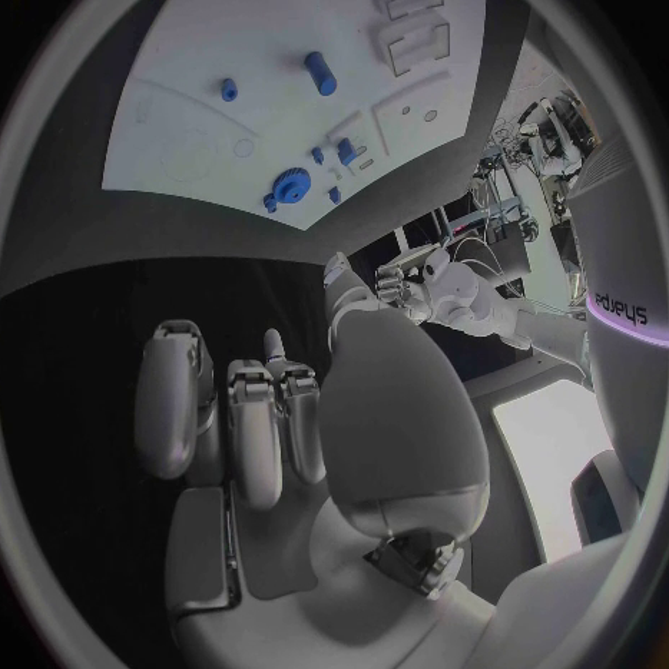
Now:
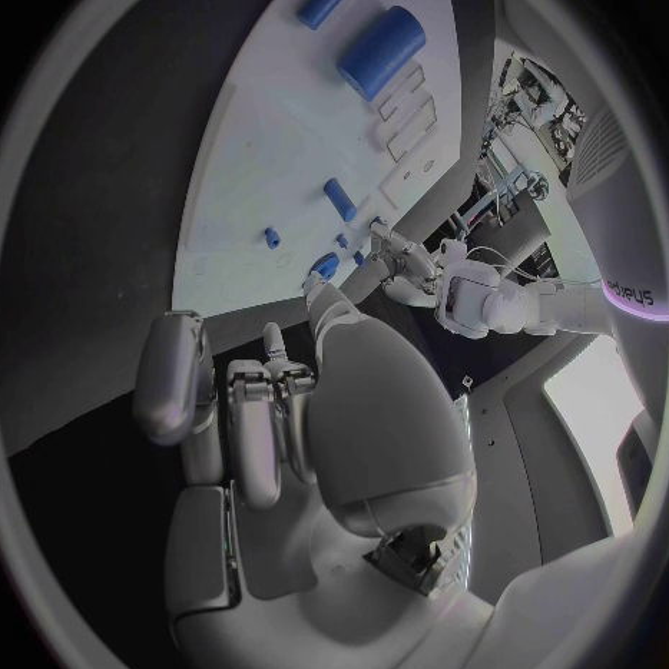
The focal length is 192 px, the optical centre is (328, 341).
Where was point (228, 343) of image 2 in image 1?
[171, 245]
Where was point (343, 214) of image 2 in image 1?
[321, 85]
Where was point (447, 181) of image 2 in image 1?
[446, 157]
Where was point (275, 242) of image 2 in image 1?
[231, 94]
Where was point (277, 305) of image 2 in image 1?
[231, 214]
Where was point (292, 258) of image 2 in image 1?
[255, 151]
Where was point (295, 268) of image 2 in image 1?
[257, 168]
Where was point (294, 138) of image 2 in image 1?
out of view
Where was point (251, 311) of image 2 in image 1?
[198, 209]
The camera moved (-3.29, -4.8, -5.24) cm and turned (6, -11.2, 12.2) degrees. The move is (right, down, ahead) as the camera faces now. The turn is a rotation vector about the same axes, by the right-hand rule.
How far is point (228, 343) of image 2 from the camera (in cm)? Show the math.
Match in image 1: (171, 245)
Lens distortion: too large to triangulate
Estimated depth ≈ 34.3 cm
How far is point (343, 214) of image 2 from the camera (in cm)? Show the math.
Match in image 1: (321, 85)
Lens distortion: too large to triangulate
Estimated depth ≈ 16.5 cm
